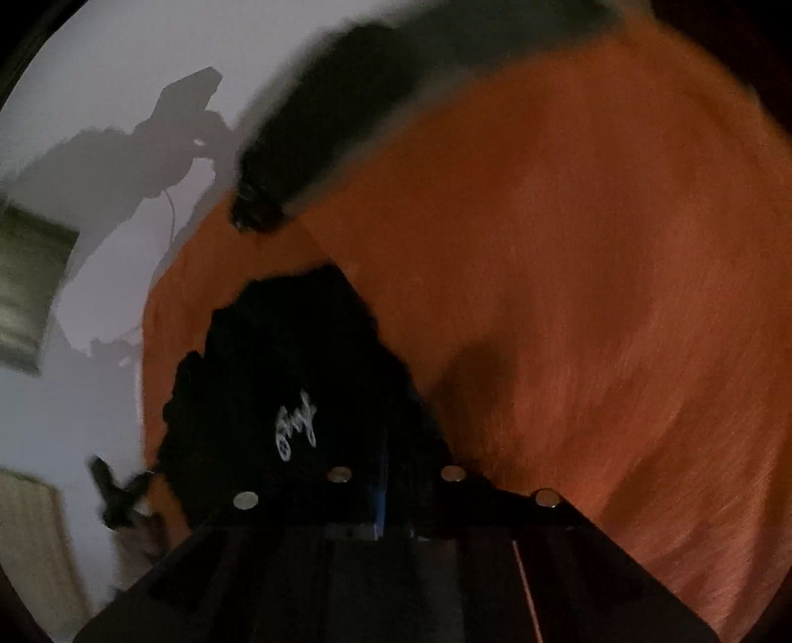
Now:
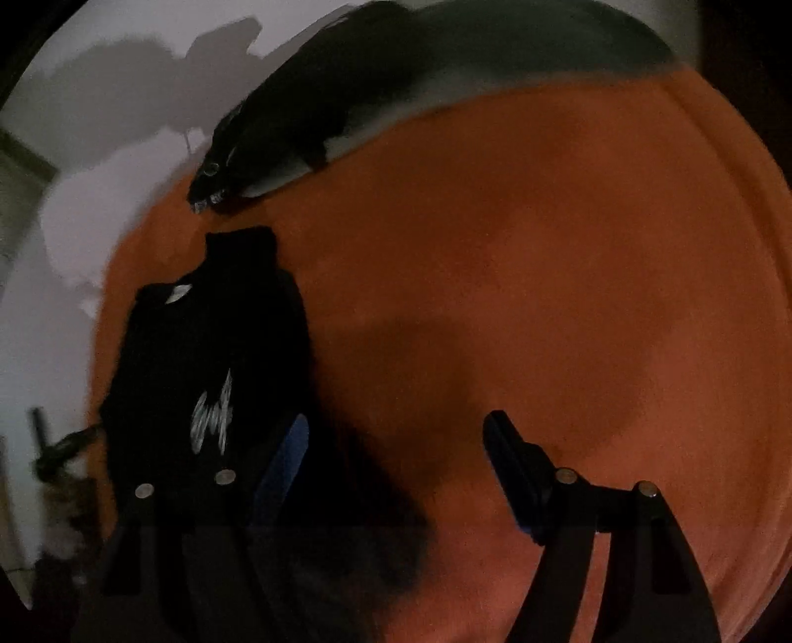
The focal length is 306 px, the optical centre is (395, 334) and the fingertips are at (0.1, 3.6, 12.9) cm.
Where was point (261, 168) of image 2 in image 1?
[294, 186]
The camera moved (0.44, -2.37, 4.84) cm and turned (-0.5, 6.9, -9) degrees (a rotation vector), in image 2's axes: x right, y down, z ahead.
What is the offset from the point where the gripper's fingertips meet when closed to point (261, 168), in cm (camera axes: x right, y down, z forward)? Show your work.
Match in image 1: (294, 186)
Lens distortion: too large to triangulate
Depth ≈ 24.9 cm
Right of the camera ≈ -13.2 cm
Down from the camera ≈ -16.4 cm
Offset = (right, down, depth) − fingertips = (-13.2, -16.4, 24.9) − (0.1, 3.6, 12.9) = (-13.3, -20.0, 12.0) cm
Between the fingers? no
